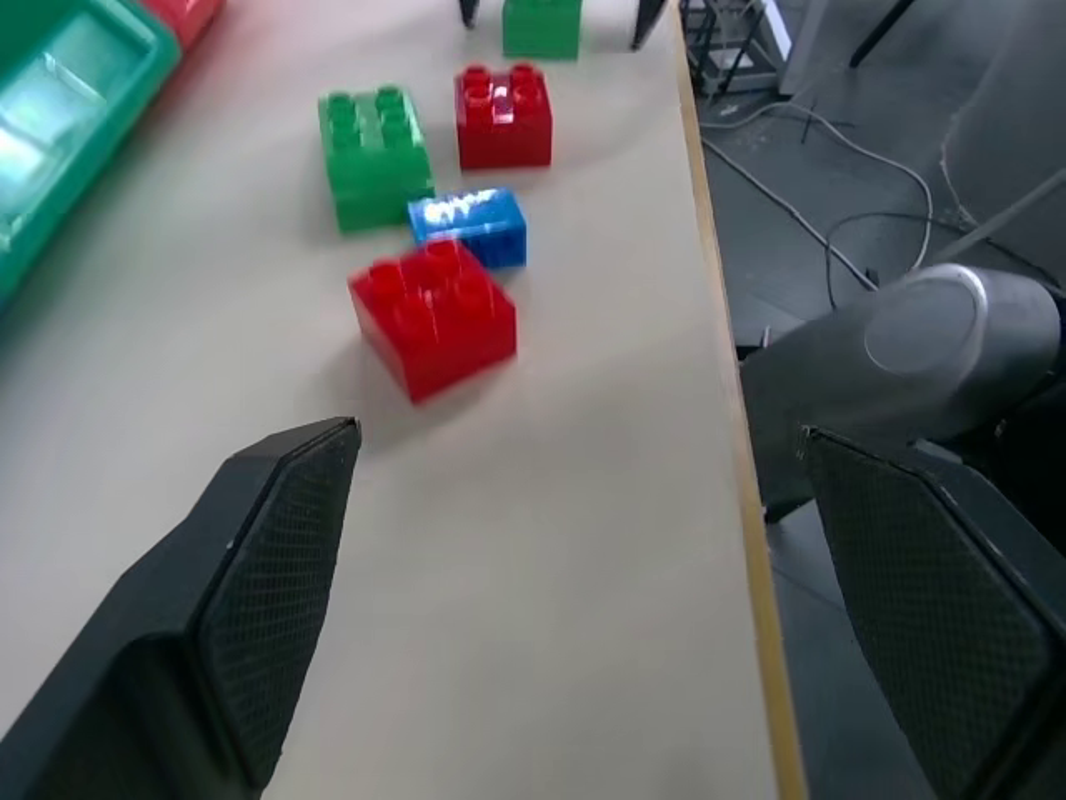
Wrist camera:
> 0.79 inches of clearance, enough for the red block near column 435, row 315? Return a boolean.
False
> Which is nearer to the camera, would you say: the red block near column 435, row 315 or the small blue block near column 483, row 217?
The red block
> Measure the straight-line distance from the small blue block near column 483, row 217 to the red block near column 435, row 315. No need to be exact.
2 inches
